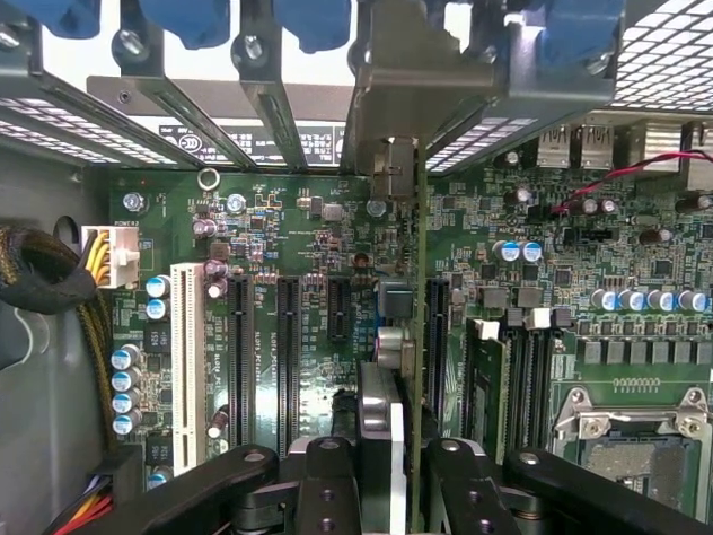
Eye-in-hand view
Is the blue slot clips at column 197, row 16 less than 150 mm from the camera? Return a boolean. true
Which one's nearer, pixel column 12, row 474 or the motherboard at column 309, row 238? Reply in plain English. Pixel column 12, row 474, by the look of it.
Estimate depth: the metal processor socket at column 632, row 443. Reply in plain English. Depth: 198 mm.
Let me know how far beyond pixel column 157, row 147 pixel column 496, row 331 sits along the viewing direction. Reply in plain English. Something like 35 mm.
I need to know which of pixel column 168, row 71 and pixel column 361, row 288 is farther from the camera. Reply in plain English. It's pixel column 361, row 288.
